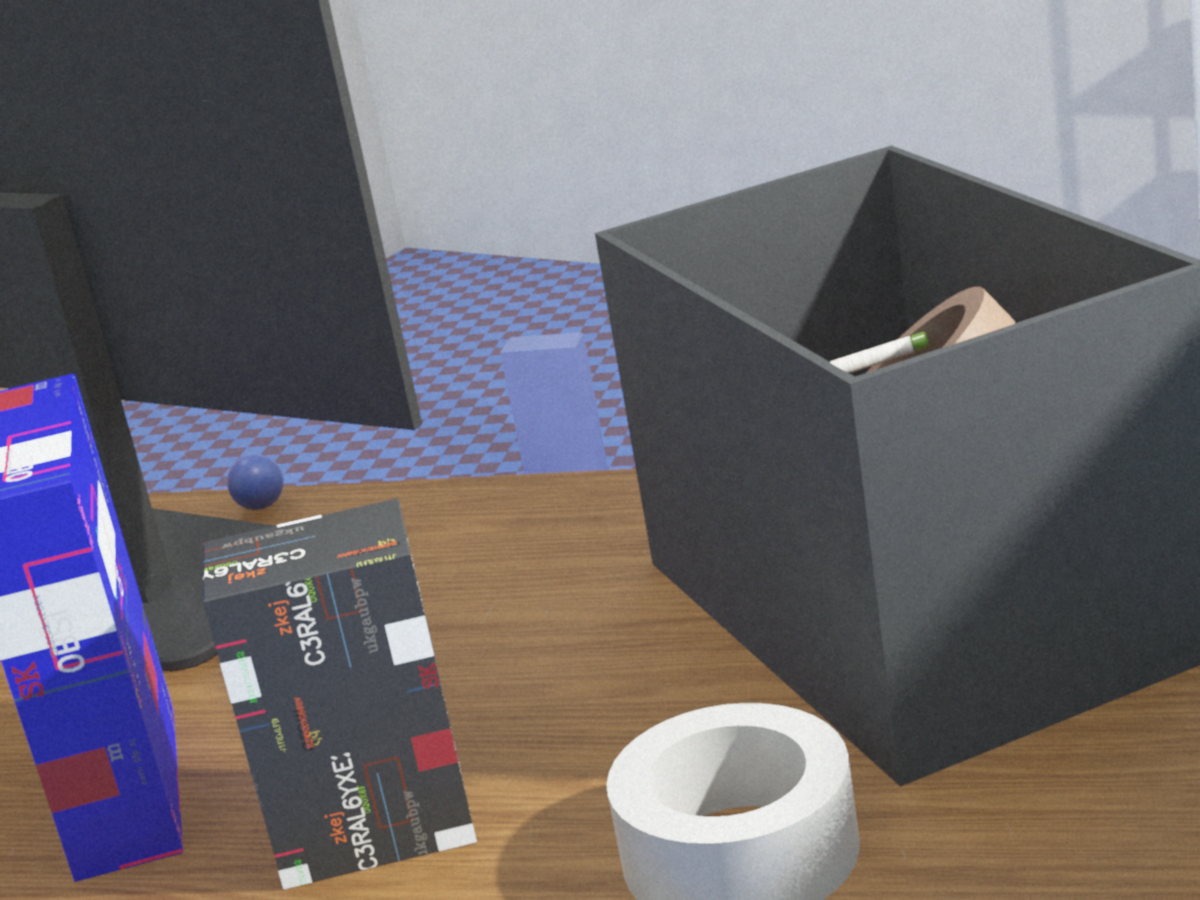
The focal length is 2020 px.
1. How far into the scene is the surface at column 995, row 250, counting from the camera?
Around 1.15m.
2. What distance is the surface at column 97, row 372 from the camera at?
That's 1.26m.
3. Which lies at a shorter distance from the camera: the box near column 336, row 692 or the ball near column 255, row 481?
The box is nearer.
4. Is the surface at column 1003, row 88 nearer than 7m to the camera or not?
Yep
5. Check whether the distance from the camera to the surface at column 21, row 836 exceeds 0.68m.
Yep
